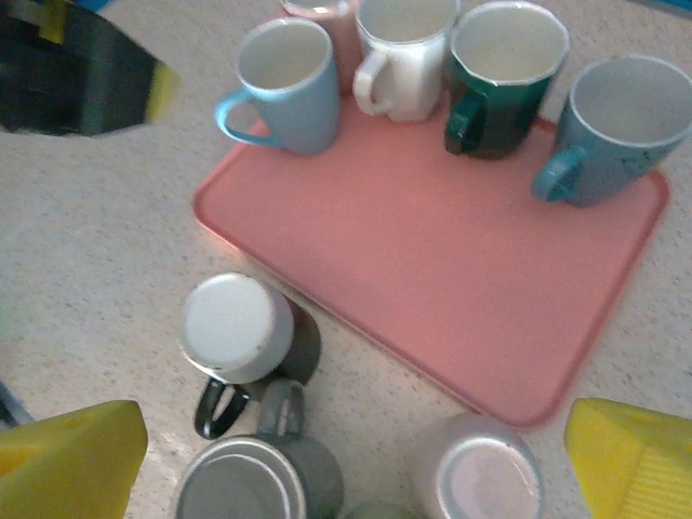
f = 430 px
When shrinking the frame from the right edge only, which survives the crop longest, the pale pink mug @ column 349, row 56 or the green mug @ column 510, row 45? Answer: the pale pink mug
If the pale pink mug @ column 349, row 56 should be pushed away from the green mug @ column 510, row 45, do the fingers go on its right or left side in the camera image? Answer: right
